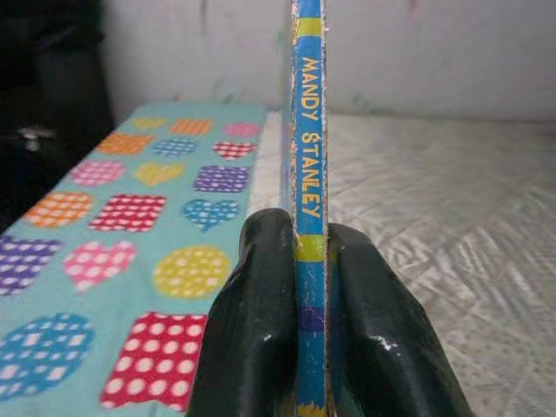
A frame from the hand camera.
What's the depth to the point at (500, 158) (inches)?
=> About 42.3 inches from the camera.
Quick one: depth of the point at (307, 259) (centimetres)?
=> About 7.3 centimetres.
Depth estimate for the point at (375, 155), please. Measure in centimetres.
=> About 105.4 centimetres.
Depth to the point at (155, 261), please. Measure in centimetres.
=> Estimated at 63.8 centimetres.
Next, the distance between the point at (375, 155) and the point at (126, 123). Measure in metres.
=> approx 0.799 metres
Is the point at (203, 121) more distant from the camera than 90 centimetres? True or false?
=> true
